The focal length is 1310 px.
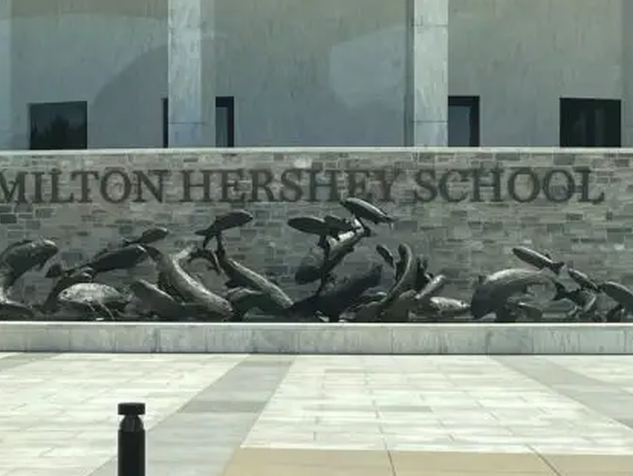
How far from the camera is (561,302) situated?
2987 cm

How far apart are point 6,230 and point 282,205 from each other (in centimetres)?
650

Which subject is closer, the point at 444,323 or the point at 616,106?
the point at 444,323

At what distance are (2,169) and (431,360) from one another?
42.8ft

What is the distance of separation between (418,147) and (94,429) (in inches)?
734

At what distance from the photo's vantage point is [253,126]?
127ft

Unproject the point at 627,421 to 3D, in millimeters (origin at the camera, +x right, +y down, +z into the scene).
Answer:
(3310, 1955, 14003)

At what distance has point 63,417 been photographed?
14024 mm

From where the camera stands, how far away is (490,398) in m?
16.2

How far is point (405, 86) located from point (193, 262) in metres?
8.12

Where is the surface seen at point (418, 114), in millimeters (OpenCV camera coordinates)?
(2519, -3071, 32680)

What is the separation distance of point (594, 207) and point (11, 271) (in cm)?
1306

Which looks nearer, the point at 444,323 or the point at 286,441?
the point at 286,441

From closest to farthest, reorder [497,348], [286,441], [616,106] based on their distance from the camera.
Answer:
[286,441]
[497,348]
[616,106]

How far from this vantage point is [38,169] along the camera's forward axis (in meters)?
30.2

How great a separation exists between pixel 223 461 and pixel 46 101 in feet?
100

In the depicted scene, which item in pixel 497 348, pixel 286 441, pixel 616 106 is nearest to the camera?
pixel 286 441

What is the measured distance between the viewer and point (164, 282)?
82.6 ft

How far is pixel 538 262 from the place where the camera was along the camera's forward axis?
85.7 feet

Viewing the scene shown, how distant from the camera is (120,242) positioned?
2954 cm

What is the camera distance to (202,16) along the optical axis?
33.1m

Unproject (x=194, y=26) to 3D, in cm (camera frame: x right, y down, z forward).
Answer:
(-305, -528, 3285)

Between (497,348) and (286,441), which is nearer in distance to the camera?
(286,441)
